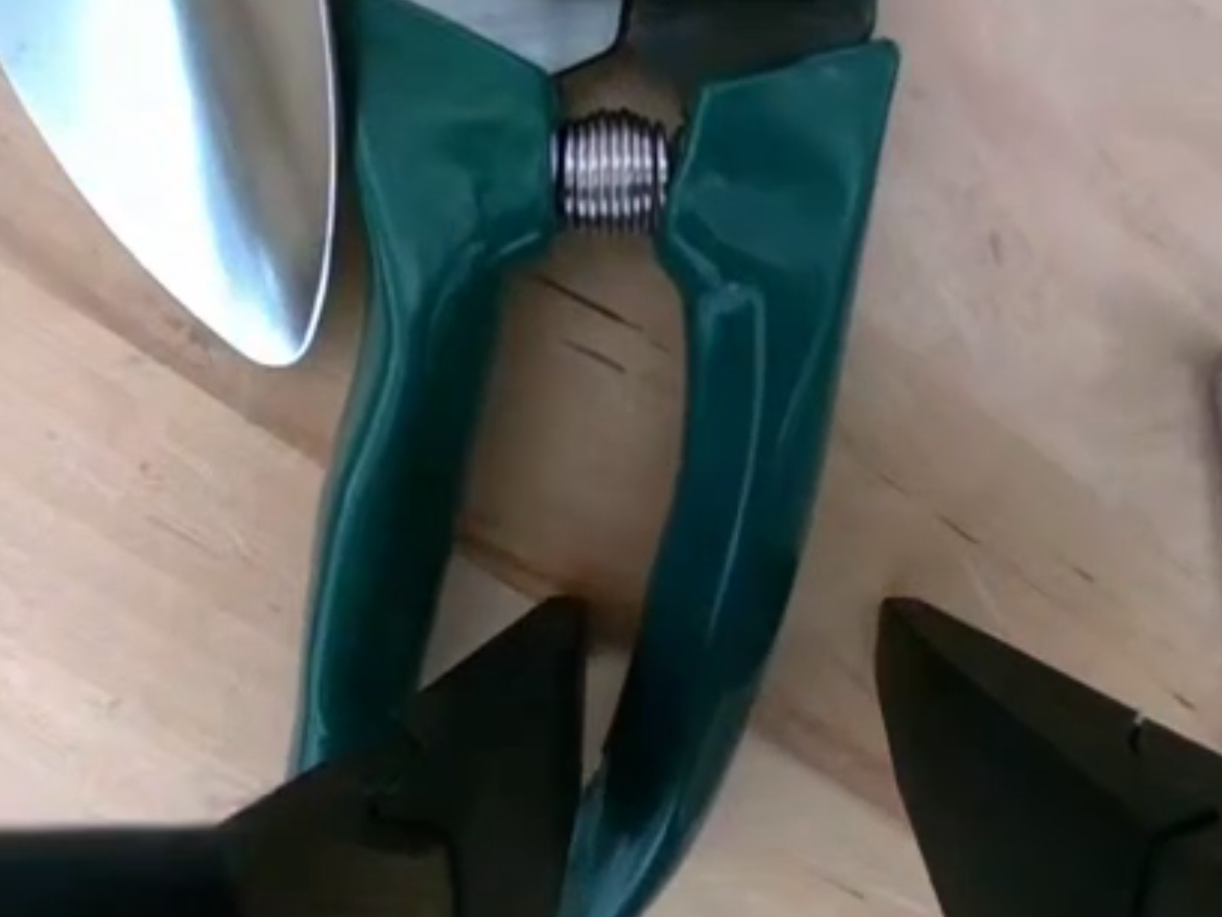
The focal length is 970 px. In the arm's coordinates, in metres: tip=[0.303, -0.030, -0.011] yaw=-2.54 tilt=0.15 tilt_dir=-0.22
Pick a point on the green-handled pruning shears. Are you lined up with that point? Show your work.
Green-handled pruning shears: pixel (739, 389)
Spot straight below the gripper: (739, 648)
Offset right in the picture: about -0.001 m
Offset up in the picture: about 0.031 m
Picture right, in the arm's axes = (cos(yaw), sin(yaw)) = (cos(-2.54), sin(-2.54)) = (-0.824, -0.566)
Picture up, in the arm's axes = (-sin(yaw), cos(yaw)) = (0.566, -0.824)
Move = offset right * picture right + offset up * picture up = -0.001 * (-0.824, -0.566) + 0.031 * (0.566, -0.824) = (0.018, -0.025) m
Target = tip + move = (0.303, -0.030) + (0.018, -0.025) = (0.321, -0.055) m
Length of the move = sqrt(0.018^2 + (-0.025)^2) = 0.031 m
Lined up (within 0.02 m)? 0.031 >= 0.02, so no
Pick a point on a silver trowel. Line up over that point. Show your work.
Silver trowel: pixel (165, 114)
Spot straight below the gripper: (739, 648)
Offset right in the picture: about -0.054 m
Offset up in the picture: about 0.056 m
Picture right, in the arm's axes = (cos(yaw), sin(yaw)) = (cos(-2.54), sin(-2.54)) = (-0.824, -0.566)
Picture up, in the arm's axes = (-sin(yaw), cos(yaw)) = (0.566, -0.824)
Move = offset right * picture right + offset up * picture up = -0.054 * (-0.824, -0.566) + 0.056 * (0.566, -0.824) = (0.076, -0.016) m
Target = tip + move = (0.303, -0.030) + (0.076, -0.016) = (0.379, -0.046) m
Length of the move = sqrt(0.076^2 + (-0.016)^2) = 0.078 m
Lined up before the move (within 0.02 m)? 0.078 >= 0.02, so no
